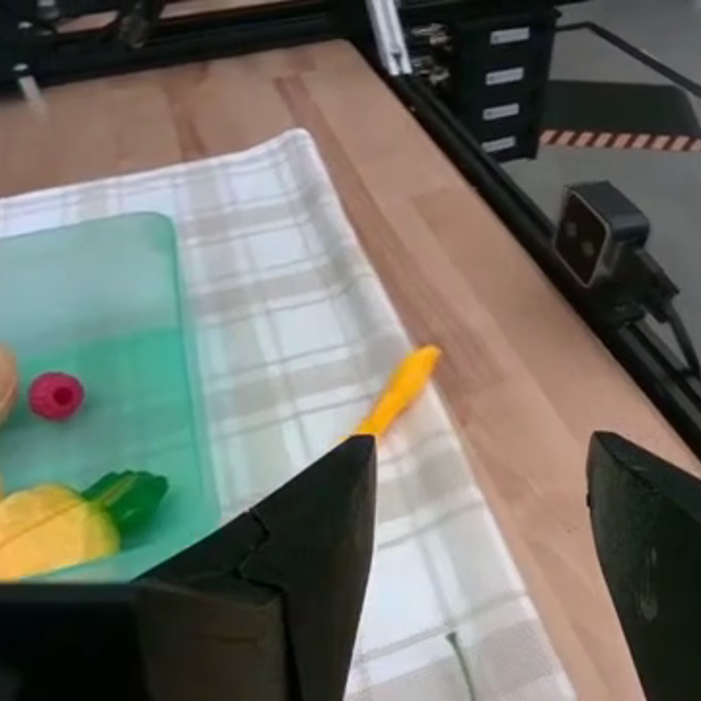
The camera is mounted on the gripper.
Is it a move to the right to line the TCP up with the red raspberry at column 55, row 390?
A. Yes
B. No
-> B. No
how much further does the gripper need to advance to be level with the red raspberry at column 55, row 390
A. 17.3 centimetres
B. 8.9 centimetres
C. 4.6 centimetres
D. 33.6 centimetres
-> A. 17.3 centimetres
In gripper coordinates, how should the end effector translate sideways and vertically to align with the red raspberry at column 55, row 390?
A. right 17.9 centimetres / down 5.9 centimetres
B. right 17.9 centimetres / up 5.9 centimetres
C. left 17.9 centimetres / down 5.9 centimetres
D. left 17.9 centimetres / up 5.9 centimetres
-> C. left 17.9 centimetres / down 5.9 centimetres
